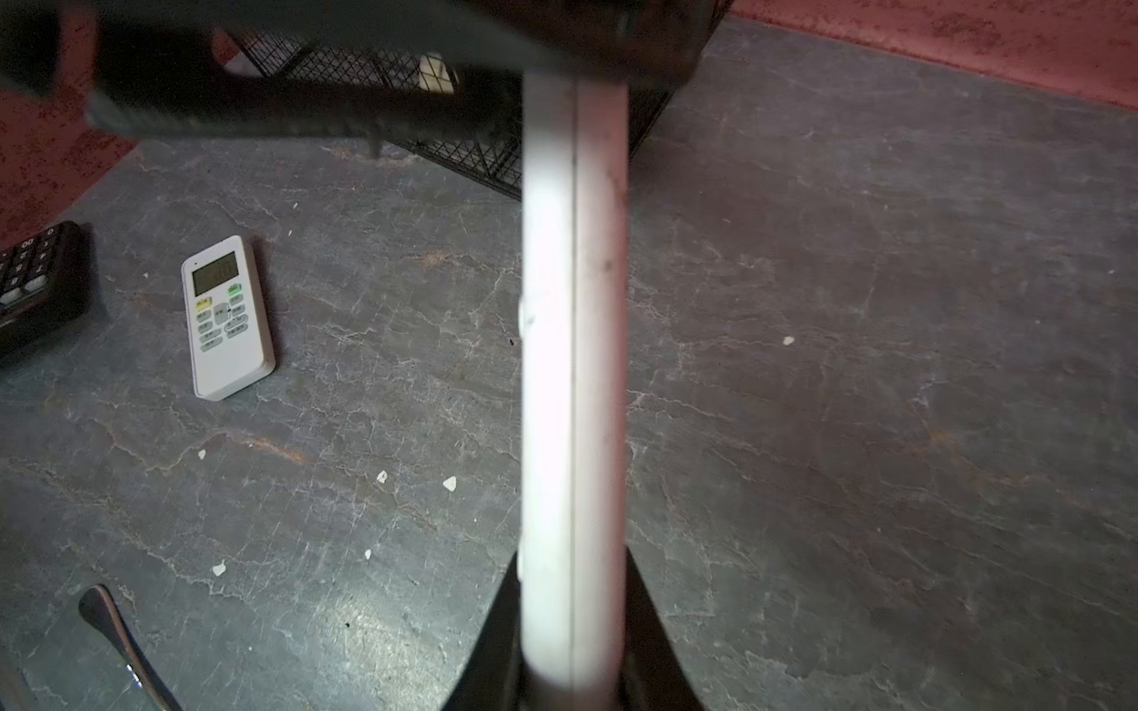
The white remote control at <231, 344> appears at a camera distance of 304 mm.
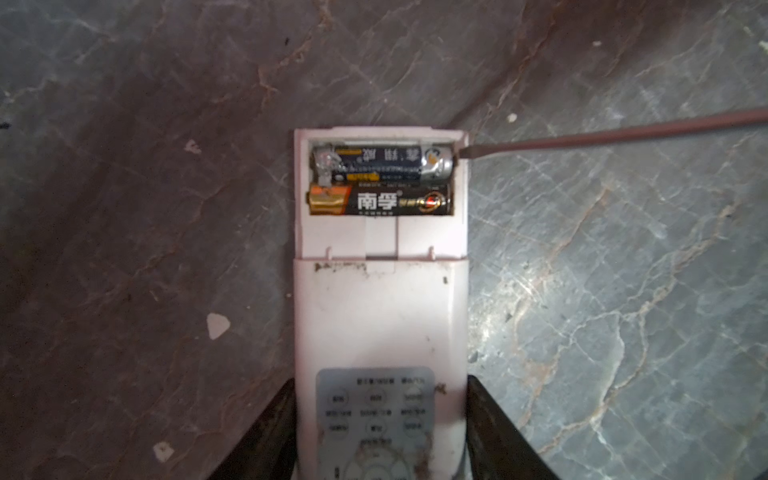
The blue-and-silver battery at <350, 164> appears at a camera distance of 83 mm.
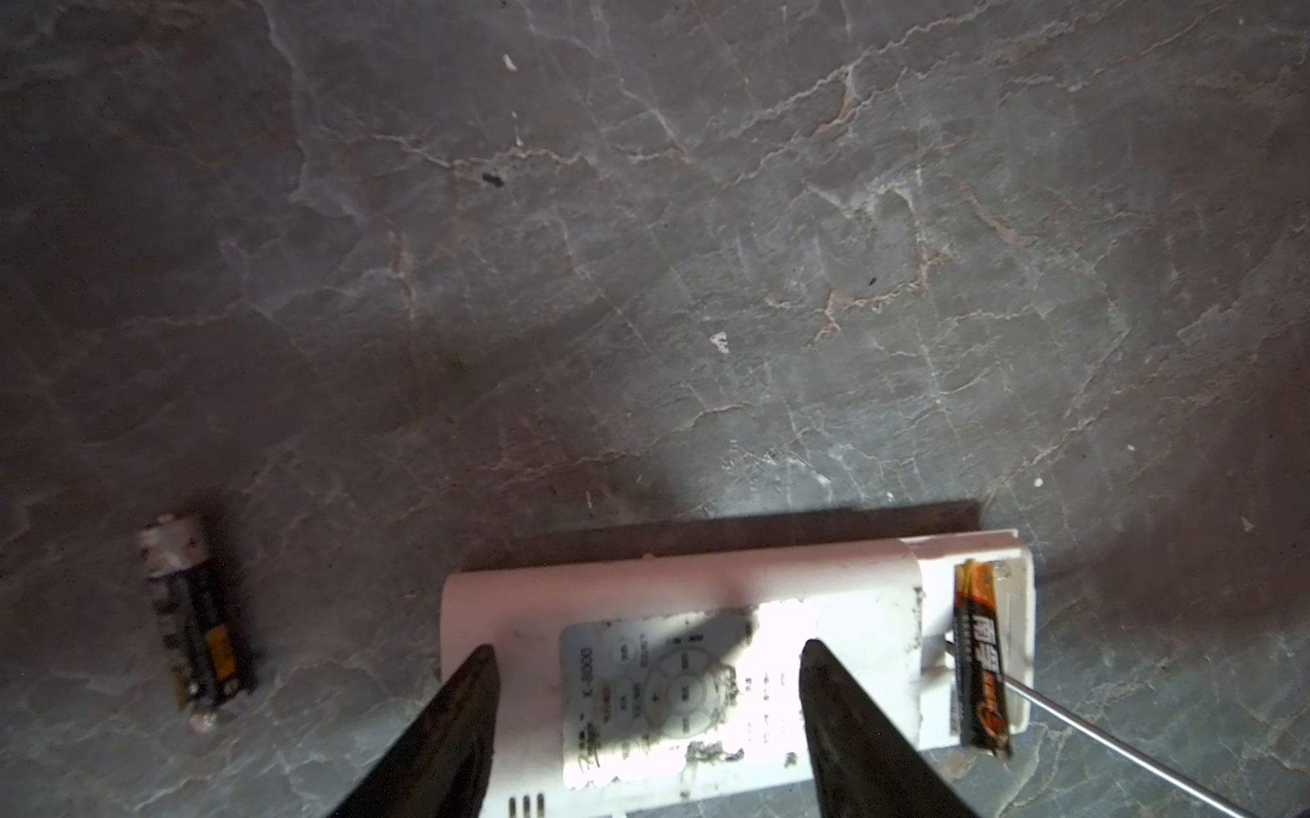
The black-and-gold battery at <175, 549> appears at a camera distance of 93 mm.
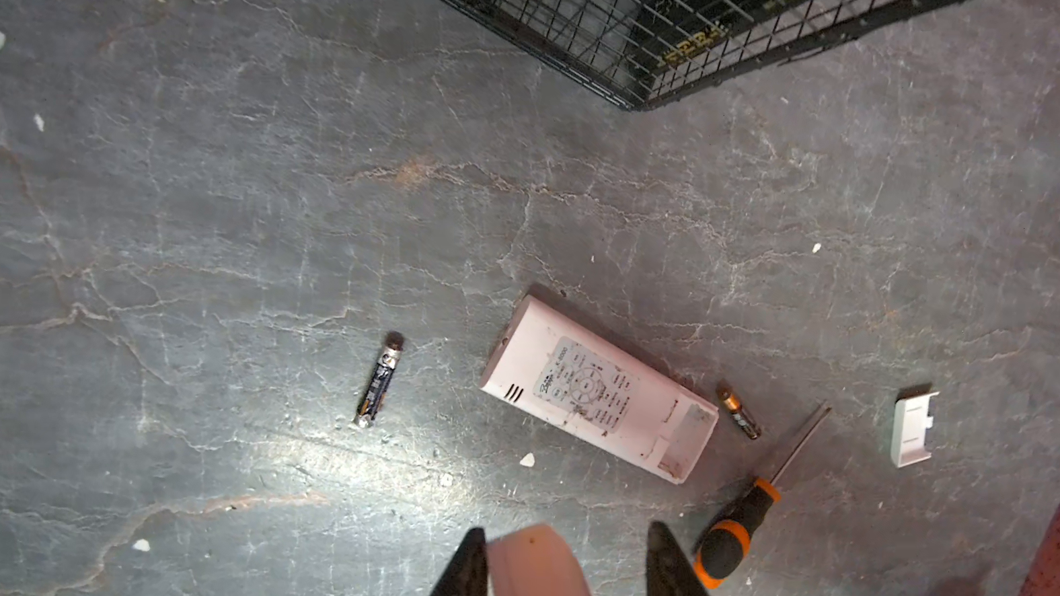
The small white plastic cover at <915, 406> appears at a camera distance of 380 mm.
